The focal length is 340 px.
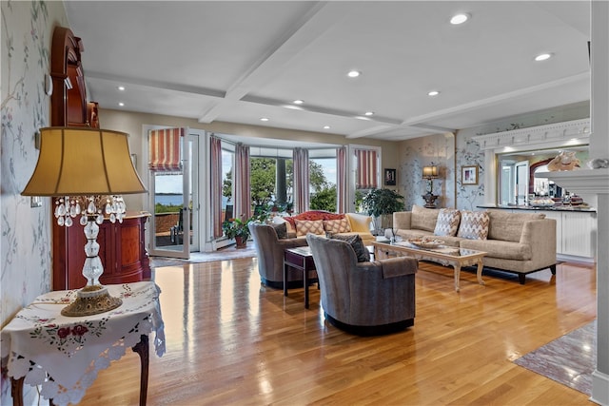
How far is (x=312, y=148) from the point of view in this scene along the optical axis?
9.30 m

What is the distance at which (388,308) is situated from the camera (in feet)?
9.25

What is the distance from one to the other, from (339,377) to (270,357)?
54cm

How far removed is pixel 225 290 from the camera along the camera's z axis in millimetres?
4113

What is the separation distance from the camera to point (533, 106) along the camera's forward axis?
575 centimetres

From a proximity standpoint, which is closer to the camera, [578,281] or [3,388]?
[3,388]

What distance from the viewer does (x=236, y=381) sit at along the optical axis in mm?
2123

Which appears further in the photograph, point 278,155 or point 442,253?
point 278,155

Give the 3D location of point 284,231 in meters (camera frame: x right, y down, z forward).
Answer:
(-0.26, 0.36, 4.28)

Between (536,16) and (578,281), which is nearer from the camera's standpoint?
(536,16)

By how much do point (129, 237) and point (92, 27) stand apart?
2361 mm

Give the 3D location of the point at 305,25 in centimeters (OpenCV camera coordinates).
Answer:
(1, -146, 279)

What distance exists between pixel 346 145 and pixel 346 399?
7.09m

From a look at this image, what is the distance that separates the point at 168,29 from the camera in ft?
10.0

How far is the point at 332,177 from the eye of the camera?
378 inches

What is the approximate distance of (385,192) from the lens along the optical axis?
833 cm

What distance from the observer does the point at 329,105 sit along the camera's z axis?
569 cm

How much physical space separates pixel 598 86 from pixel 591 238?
471 centimetres

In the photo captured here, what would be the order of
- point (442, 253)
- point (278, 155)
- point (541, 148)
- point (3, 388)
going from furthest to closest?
point (278, 155) → point (541, 148) → point (442, 253) → point (3, 388)

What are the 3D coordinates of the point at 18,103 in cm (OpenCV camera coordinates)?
(-120, -42, 142)

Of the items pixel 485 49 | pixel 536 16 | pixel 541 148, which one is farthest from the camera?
pixel 541 148

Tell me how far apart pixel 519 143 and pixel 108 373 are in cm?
714

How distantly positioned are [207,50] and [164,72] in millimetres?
936
